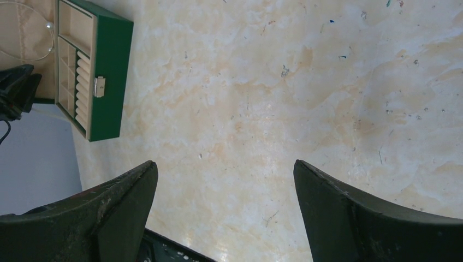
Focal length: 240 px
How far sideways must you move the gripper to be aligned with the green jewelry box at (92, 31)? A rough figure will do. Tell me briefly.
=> 21 cm to the left, approximately.
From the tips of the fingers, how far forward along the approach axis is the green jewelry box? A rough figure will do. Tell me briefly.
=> About 27 cm.
